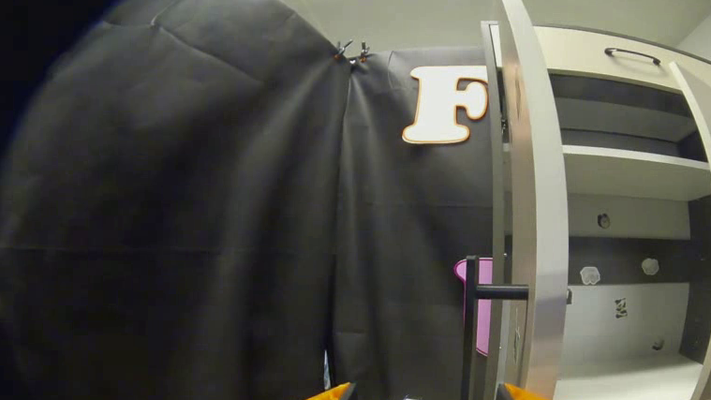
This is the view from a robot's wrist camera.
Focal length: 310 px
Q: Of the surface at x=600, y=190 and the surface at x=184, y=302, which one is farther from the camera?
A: The surface at x=600, y=190.
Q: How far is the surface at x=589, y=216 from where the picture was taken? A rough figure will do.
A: About 51 cm.
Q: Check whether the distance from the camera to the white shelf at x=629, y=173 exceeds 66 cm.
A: Nope.
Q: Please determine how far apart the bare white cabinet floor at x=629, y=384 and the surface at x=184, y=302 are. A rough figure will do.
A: About 80 cm.
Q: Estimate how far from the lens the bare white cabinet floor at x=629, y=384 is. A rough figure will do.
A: About 25 cm.
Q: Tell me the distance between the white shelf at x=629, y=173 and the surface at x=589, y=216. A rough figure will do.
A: About 18 cm.
